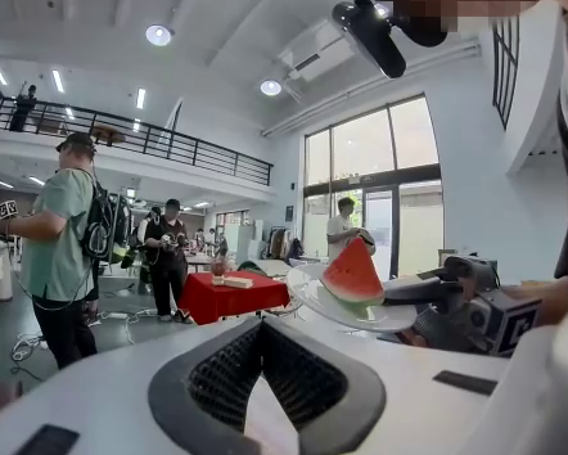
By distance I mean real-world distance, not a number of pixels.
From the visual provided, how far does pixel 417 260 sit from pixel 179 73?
301.96 inches

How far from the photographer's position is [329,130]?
527.2 cm

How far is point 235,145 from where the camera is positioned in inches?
222.79

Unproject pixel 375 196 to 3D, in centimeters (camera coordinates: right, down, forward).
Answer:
(214.4, -71.5, 435.0)

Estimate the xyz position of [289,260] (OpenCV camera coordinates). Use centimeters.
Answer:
(15.6, 84.5, 498.9)

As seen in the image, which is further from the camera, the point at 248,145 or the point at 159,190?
the point at 248,145

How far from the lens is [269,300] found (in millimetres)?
1642

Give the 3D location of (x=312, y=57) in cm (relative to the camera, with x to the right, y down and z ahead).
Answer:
(66.3, -331.8, 307.1)

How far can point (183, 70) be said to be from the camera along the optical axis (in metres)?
4.25

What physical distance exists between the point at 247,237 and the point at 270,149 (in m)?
3.19

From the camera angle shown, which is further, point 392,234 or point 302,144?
point 302,144

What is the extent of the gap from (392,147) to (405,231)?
75.70 inches

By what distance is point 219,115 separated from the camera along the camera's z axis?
17.393 feet

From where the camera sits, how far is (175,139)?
4442mm

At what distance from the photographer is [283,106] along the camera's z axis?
5933mm

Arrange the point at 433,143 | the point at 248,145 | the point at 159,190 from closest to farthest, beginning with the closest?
the point at 433,143, the point at 159,190, the point at 248,145

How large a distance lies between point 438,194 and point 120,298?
601.6cm

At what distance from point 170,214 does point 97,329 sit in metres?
1.59

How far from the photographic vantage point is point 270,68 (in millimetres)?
4663

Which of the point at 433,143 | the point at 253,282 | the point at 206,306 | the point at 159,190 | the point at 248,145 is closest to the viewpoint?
the point at 206,306

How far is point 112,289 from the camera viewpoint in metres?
2.62

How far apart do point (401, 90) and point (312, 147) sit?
2.87 meters
